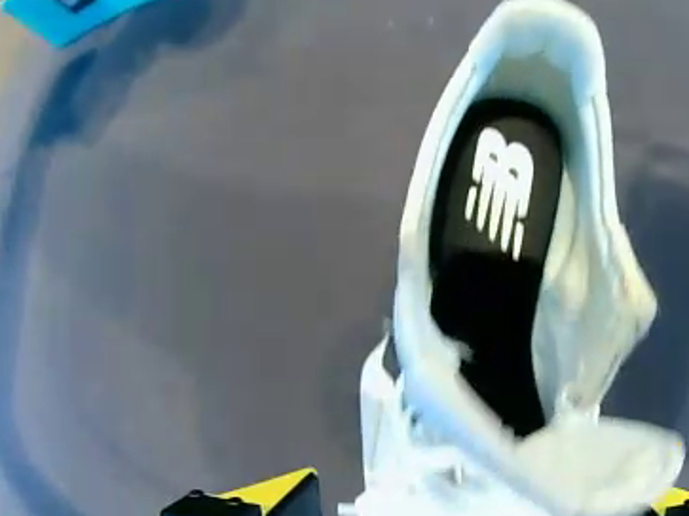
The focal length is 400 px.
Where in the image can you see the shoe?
(484, 414)

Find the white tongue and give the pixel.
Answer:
(600, 475)

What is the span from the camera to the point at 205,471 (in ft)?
0.79

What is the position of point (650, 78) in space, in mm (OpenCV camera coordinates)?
(196, -142, 201)

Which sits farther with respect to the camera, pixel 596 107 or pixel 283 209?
pixel 283 209

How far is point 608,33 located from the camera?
0.21m

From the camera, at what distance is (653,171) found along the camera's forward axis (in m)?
0.19

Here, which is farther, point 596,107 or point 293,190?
point 293,190

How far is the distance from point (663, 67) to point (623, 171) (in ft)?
0.35

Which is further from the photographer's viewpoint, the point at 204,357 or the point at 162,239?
the point at 162,239

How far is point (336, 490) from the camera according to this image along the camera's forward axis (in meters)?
0.22

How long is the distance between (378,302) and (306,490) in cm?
14.0

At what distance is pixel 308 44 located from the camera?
26.4cm

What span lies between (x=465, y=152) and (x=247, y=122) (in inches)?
6.19

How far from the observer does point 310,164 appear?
0.810ft

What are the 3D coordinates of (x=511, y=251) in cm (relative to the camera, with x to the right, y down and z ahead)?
(7.6, -0.4, 17.3)

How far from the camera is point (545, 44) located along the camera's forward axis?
11.8cm

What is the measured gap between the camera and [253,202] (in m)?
0.25

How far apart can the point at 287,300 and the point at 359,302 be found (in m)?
0.04
